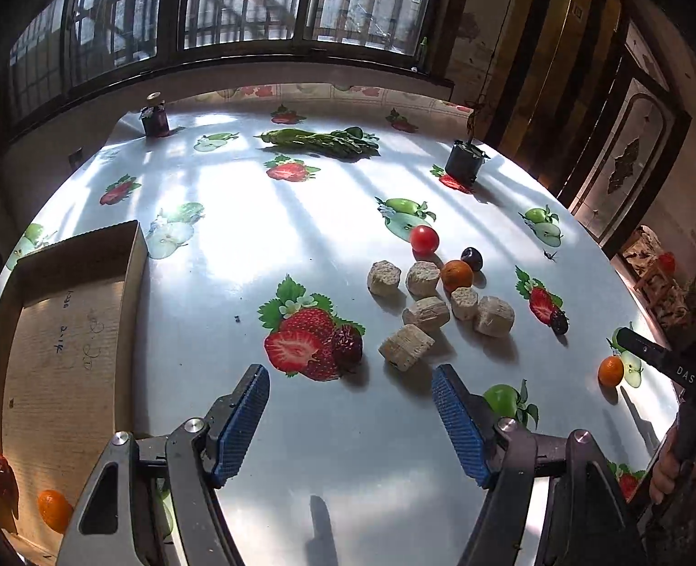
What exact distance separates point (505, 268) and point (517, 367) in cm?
12.5

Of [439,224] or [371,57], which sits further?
[371,57]

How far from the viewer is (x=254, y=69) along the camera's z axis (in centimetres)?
83.0

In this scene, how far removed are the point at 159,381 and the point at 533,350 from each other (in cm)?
30.4

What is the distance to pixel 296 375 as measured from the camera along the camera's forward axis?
17.2 cm

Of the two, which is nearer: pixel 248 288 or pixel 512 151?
pixel 248 288

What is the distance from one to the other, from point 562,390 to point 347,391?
0.20 metres

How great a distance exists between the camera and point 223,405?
0.262ft

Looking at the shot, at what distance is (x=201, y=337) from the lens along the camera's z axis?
0.577ft

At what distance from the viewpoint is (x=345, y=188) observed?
0.33 m

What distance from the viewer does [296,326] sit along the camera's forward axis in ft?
0.64

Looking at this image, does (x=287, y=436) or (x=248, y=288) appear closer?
(x=287, y=436)

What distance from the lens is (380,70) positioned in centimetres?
94.8

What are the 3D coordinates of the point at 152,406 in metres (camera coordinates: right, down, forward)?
(-0.127, 0.079, 0.136)

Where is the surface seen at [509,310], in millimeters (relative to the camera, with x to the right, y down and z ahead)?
(132, 22, 201)

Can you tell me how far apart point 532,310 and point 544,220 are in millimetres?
222

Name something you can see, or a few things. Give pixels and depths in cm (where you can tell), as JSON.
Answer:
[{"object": "dark plum", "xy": [471, 259]}, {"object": "dark red date", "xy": [348, 344], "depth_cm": 17.5}, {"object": "dark pot", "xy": [462, 161], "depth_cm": 38.8}, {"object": "red fruit", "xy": [0, 476]}, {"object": "cardboard box", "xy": [57, 333]}, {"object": "cherry tomato", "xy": [424, 240], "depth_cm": 25.3}]

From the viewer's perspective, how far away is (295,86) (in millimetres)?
487
